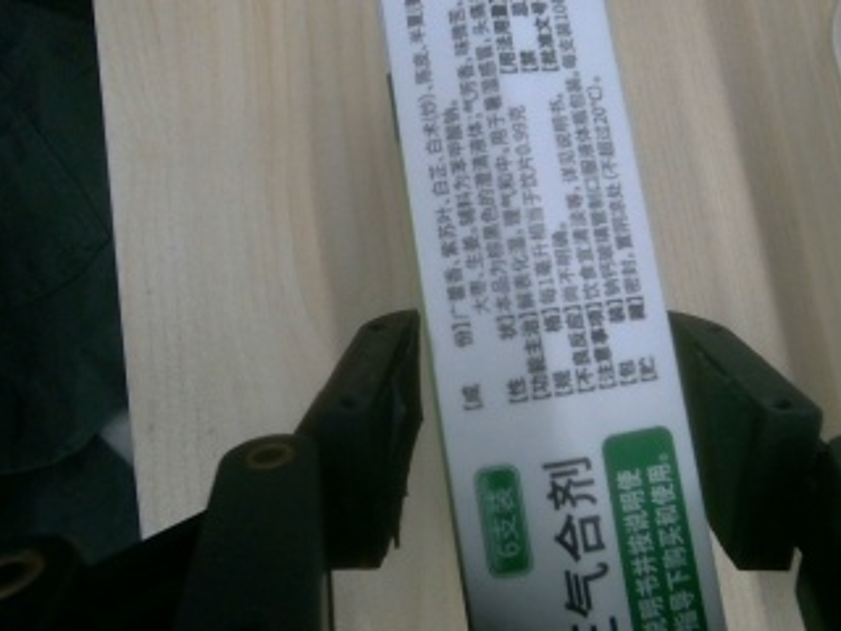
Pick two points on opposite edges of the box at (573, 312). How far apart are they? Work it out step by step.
Real span ~ 2.6 cm
Endpoints: (429, 333), (663, 299)
Apparent span = sqrt((663 - 429)**2 + (333 - 299)**2) = 236 px
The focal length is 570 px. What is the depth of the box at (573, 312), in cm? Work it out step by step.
Distance from the camera = focal length * real span / apparent span = 570 * 2.6 / 236 = 6.3 cm
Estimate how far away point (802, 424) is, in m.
0.066
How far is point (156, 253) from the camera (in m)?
0.154
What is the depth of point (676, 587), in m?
0.060
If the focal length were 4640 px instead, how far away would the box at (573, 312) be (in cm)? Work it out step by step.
Distance from the camera = focal length * real span / apparent span = 4640 * 2.6 / 236 = 51.1 cm
